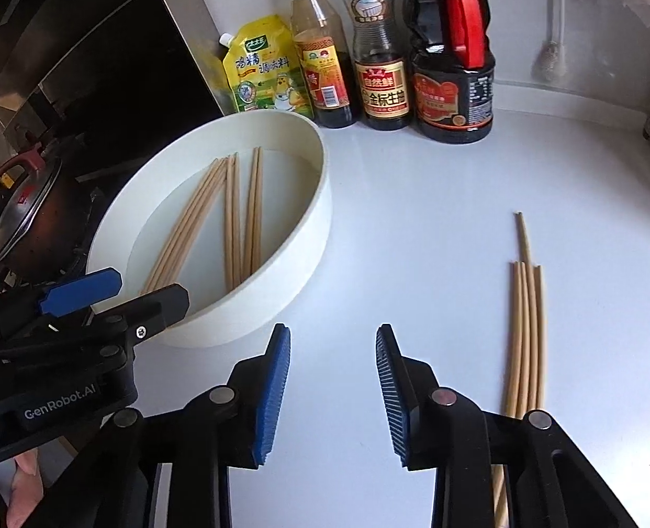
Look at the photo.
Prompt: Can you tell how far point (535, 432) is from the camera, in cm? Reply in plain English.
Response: Point (535, 432) lies at roughly 5.9 cm from the camera.

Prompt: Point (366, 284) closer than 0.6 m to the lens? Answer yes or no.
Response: yes

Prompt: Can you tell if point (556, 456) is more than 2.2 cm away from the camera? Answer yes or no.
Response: yes

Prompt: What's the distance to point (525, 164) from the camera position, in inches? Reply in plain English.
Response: The estimated depth of point (525, 164) from the camera is 12.1 in.

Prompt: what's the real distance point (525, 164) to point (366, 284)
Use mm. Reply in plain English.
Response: Taking depth into account, point (525, 164) and point (366, 284) are 238 mm apart.

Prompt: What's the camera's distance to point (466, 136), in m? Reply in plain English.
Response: Point (466, 136) is at a depth of 0.336 m.

